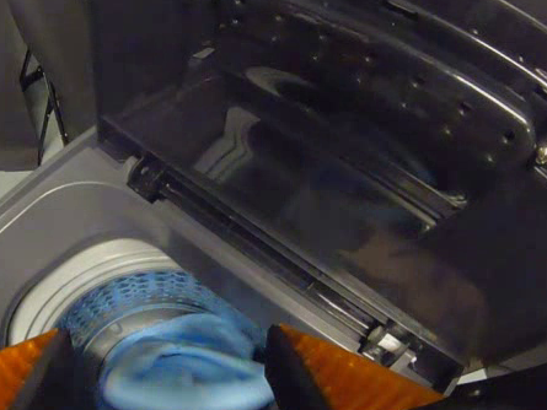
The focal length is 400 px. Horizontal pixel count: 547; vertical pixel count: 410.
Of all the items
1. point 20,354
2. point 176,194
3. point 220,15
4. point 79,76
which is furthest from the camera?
point 79,76

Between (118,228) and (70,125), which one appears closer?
(118,228)

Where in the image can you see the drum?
[138, 296]

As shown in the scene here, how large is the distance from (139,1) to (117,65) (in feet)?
0.215

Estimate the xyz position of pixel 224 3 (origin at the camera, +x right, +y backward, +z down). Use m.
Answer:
(-0.017, -0.158, -0.103)

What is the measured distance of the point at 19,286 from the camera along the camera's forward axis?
0.304 m

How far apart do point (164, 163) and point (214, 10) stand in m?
0.155

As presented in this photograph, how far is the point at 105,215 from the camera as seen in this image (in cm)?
33.5

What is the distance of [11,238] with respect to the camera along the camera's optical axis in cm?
28.4

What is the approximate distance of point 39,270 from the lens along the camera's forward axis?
0.319m

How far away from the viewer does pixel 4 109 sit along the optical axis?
2.723 feet

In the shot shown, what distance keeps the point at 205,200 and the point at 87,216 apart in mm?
122

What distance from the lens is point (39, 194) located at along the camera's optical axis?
0.957 ft

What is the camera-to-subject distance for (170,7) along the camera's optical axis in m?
0.177

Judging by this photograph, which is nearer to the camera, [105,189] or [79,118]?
[105,189]

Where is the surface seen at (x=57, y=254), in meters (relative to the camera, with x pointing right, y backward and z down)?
(-0.195, -0.328, 0.056)

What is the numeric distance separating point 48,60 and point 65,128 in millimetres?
233

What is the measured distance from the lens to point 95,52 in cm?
23.6
